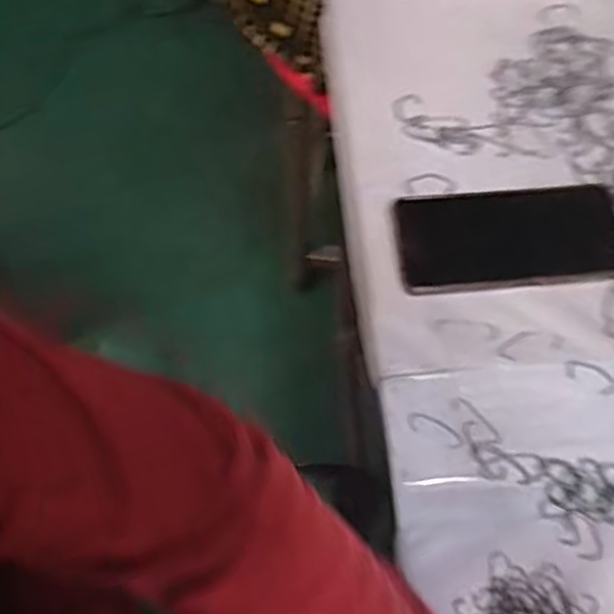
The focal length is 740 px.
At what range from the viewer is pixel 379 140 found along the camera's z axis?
1.915 ft

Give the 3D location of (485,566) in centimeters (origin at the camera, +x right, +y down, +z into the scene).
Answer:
(10.9, 15.8, 43.9)

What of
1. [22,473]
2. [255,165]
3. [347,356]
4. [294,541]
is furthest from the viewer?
[255,165]

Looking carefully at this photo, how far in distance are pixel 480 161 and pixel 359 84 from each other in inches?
4.82

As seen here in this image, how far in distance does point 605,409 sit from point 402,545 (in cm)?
16.3

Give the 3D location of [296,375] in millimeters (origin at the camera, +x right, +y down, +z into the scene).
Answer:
(-16, 110, 1185)

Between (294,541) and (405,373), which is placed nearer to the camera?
(294,541)

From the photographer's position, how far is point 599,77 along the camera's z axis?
60.5 cm

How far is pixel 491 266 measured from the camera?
0.522 metres

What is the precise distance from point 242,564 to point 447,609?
17.5 centimetres

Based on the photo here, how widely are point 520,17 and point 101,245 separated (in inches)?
38.26

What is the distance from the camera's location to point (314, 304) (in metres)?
1.296

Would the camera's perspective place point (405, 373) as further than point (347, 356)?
No

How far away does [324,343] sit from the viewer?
1224 mm

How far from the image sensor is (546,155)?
0.572 meters

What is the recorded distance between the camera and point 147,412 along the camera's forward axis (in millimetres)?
311

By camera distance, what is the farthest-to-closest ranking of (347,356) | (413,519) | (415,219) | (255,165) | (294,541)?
(255,165) → (347,356) → (415,219) → (413,519) → (294,541)

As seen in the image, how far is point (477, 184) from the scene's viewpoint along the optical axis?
55.5 cm

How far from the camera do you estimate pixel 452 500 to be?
18.06 inches

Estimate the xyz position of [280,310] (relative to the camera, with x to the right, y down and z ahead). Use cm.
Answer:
(-4.4, 0.7, 129.9)

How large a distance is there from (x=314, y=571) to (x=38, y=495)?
0.122 m

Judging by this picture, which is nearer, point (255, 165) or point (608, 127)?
point (608, 127)

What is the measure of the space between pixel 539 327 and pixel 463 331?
2.12 inches
